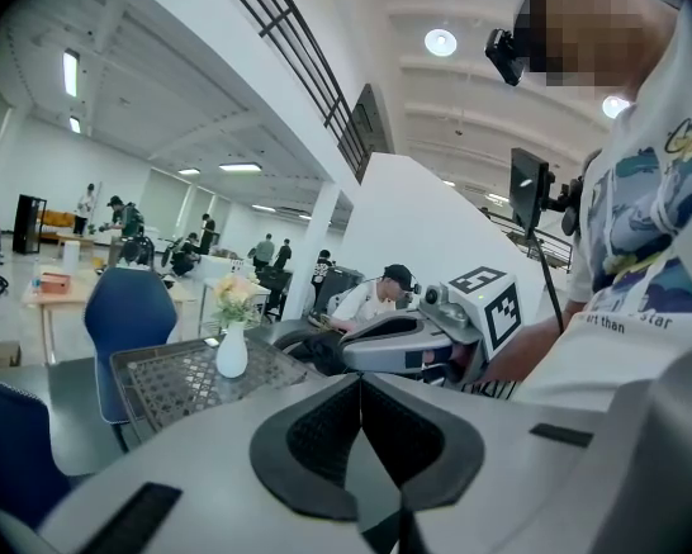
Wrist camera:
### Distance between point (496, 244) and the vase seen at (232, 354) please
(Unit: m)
4.03

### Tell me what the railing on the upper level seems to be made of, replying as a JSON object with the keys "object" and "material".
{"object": "railing", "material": "metal"}

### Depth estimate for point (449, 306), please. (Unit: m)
0.18

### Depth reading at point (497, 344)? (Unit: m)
0.15

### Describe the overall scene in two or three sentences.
The view looks out past a pair of dark gripper jaws into a large, bright indoor space with white walls and an upper level with railings. A person in a patterned white top stands close by on the right, and another in a dark cap is bent over behind a second gripper-like device. Further back, several people are spread around the room among tables and chairs.

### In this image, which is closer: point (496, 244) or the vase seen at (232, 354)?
vase seen at (232, 354)

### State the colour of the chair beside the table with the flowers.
Dark blue

